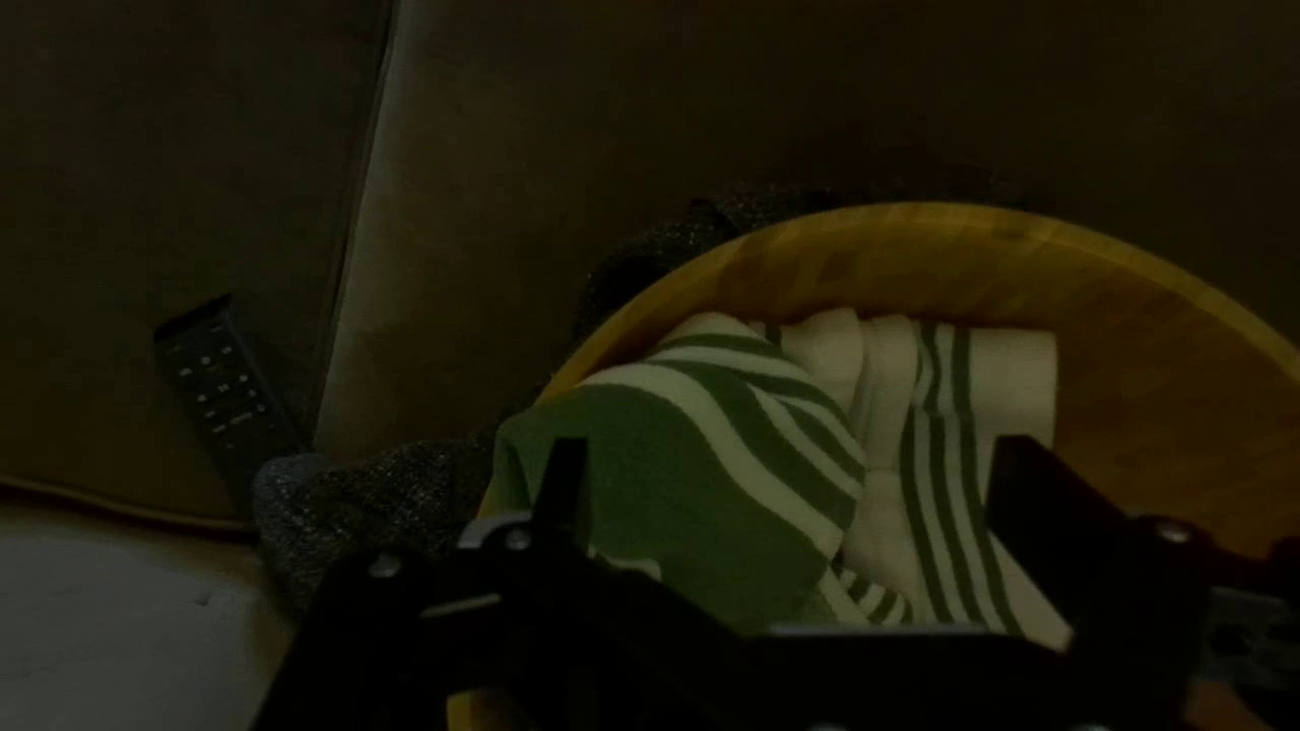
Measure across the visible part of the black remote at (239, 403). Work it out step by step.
Actual size ≈ 4.5 cm
Opposite edges: (194, 426), (269, 389)
Size in the image = sqrt((269 - 194)^2 + (426 - 389)^2) = 84 px
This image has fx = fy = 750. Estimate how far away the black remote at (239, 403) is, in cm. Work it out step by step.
Depth = focal length * actual size / size in the image = 750 * 4.5 / 84 = 40.2 cm
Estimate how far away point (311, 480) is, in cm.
36.2
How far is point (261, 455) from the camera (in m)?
0.411
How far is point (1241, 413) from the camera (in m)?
0.232
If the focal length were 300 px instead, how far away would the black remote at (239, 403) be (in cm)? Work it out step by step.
Depth = focal length * actual size / size in the image = 300 * 4.5 / 84 = 16.1 cm
